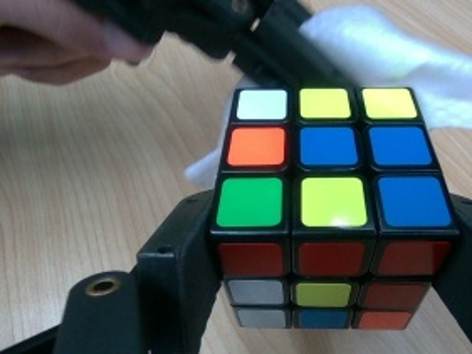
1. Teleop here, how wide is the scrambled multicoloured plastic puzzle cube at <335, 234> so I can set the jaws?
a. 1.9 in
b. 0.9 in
a
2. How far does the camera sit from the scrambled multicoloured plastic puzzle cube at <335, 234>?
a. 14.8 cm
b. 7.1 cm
b
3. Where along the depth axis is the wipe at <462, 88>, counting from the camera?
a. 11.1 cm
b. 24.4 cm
a
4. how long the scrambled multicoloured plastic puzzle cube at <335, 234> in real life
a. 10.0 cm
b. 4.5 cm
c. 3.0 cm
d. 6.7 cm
d
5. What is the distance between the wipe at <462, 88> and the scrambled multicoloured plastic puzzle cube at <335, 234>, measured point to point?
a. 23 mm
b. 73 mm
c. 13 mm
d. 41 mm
b
